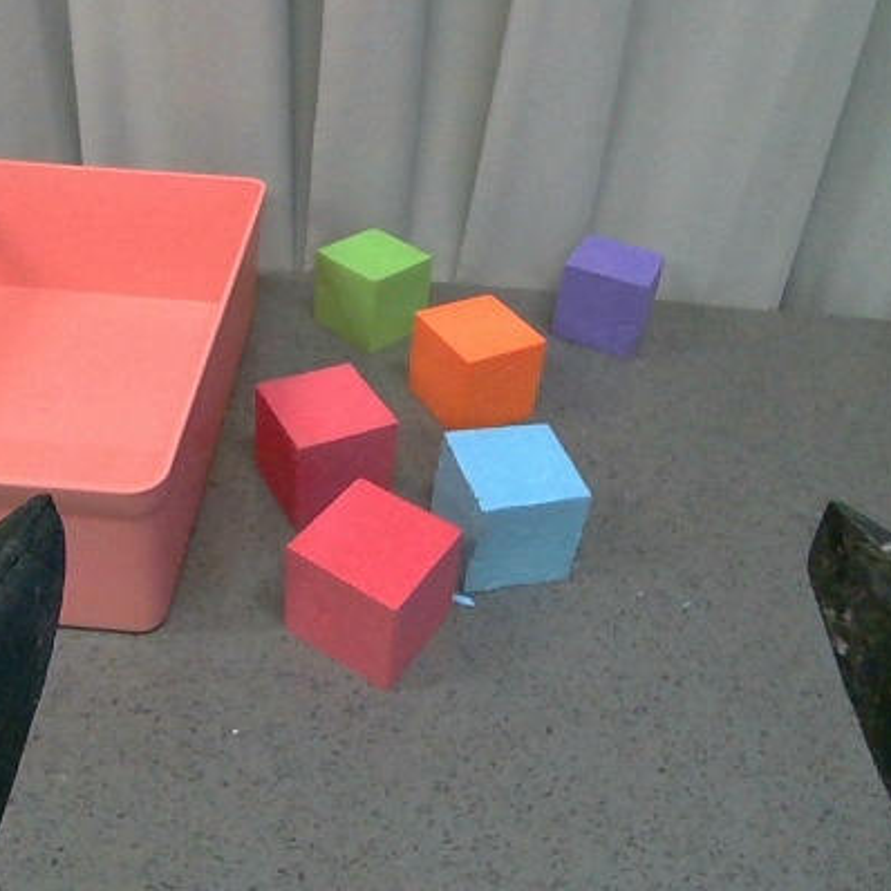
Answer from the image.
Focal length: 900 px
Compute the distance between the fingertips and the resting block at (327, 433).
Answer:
0.368 m.
